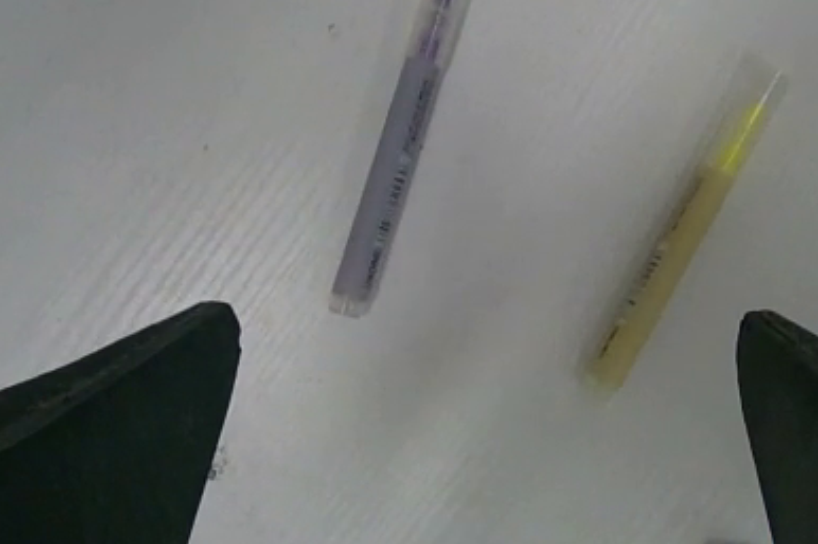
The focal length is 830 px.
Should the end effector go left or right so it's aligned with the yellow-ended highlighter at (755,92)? right
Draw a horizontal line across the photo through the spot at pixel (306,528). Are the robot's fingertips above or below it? above
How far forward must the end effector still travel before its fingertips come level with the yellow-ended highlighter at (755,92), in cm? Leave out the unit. 12.6
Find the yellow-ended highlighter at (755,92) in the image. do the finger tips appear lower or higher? lower
